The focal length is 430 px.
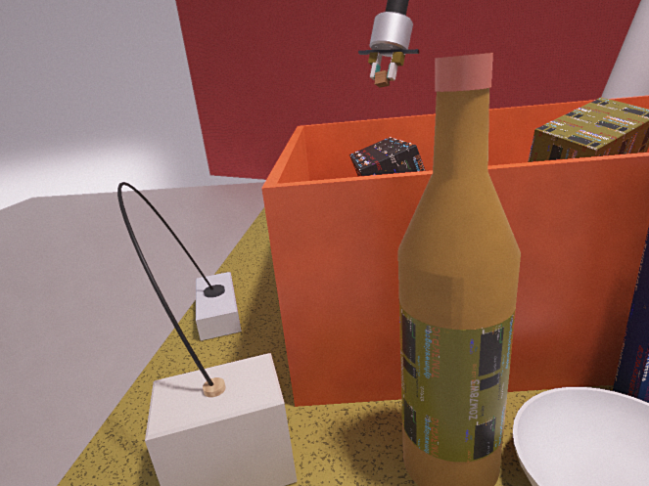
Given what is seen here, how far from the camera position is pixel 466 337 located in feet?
0.845

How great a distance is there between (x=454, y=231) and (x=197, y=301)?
41.4 centimetres

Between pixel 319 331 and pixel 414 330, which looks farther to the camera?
pixel 319 331

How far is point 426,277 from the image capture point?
0.254 meters

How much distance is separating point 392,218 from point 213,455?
222 millimetres

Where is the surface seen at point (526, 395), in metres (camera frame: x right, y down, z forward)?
(0.192, 0.146, 0.402)

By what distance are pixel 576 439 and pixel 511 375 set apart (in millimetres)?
73

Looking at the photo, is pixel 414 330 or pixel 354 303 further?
pixel 354 303

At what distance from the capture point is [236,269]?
738mm

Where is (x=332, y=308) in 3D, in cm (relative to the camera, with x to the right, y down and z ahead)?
(0.7, 5.8, 37.6)

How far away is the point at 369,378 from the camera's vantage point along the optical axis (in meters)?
0.404

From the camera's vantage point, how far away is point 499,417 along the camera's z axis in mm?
292

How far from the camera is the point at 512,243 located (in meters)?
0.254

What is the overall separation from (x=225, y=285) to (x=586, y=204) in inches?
17.67

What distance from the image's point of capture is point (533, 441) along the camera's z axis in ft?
1.097

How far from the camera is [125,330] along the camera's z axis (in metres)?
2.276

